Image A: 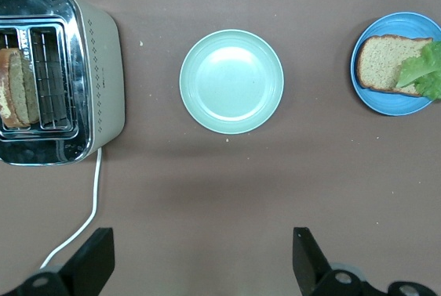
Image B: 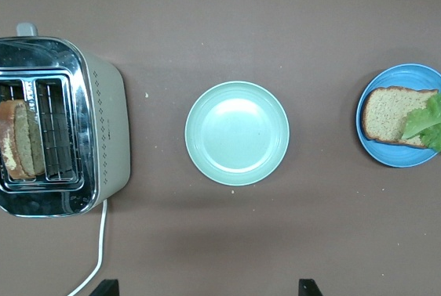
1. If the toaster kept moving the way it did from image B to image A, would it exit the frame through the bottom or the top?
The top.
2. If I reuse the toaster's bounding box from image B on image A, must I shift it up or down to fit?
Up.
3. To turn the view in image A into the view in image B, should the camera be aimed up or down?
Up.
